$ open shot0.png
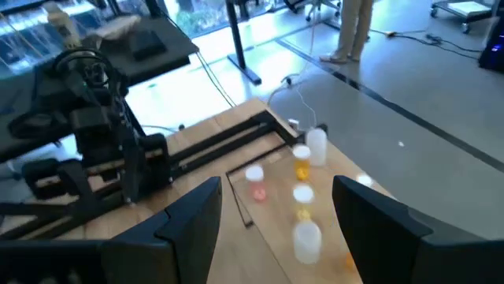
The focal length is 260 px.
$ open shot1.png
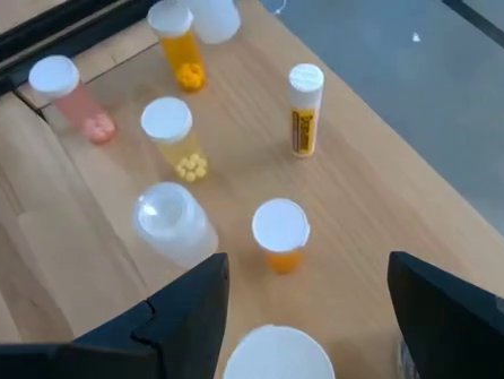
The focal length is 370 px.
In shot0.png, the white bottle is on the left.
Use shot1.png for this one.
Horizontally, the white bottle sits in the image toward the left.
